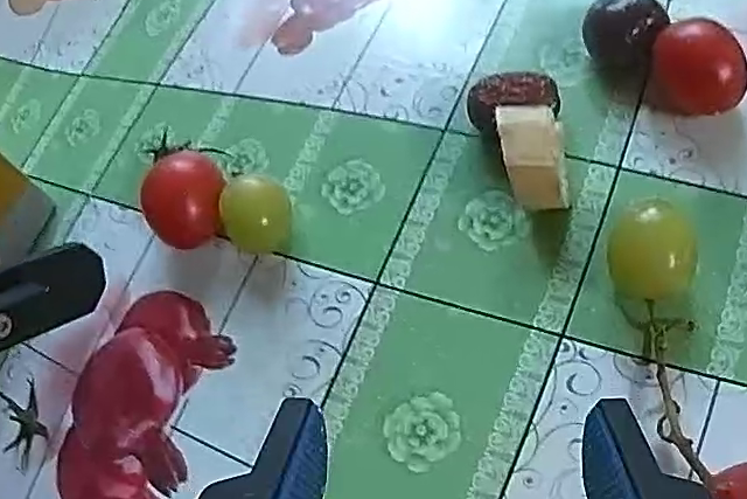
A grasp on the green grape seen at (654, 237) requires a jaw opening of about 2.5 cm.
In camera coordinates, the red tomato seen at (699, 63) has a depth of 20.9 cm.
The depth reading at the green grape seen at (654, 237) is 18.8 cm.
